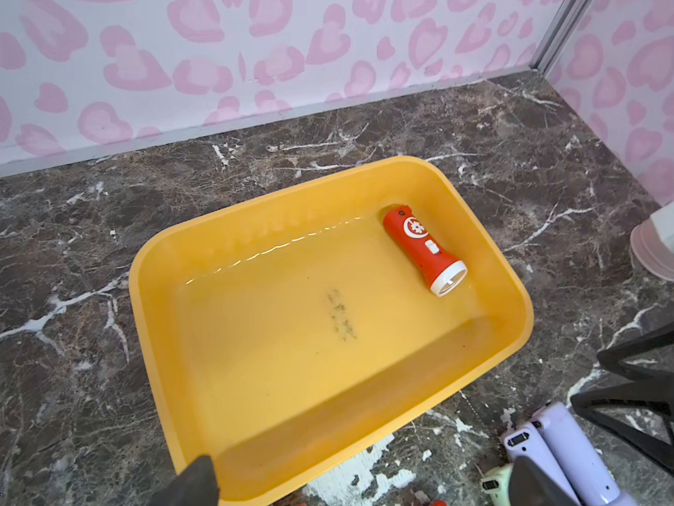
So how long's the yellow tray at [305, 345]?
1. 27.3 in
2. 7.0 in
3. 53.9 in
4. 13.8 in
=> 4
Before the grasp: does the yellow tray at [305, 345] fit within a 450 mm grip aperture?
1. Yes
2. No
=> 1
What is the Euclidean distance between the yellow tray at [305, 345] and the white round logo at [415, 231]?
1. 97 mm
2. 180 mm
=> 2
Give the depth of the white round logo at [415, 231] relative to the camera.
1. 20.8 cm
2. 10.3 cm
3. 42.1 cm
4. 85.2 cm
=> 3
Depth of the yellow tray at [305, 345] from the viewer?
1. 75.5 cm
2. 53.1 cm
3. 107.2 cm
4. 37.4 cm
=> 4
